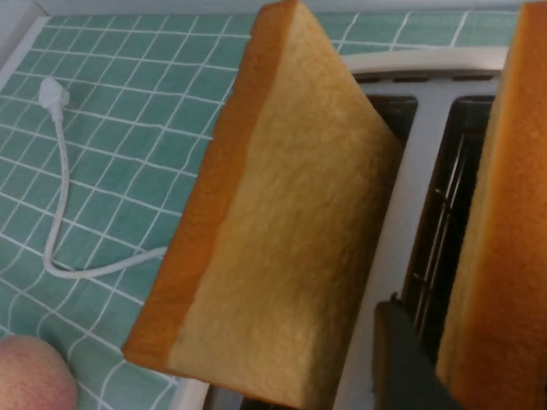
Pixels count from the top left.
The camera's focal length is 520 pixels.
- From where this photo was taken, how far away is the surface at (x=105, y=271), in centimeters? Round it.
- 45 cm.
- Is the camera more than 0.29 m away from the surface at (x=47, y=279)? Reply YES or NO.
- YES.
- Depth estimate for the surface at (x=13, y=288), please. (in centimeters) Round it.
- 50 cm.
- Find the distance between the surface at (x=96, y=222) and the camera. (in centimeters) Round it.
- 49 cm.
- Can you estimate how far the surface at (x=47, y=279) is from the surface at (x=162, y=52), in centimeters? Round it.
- 28 cm.
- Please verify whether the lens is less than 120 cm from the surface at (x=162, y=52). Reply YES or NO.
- YES.
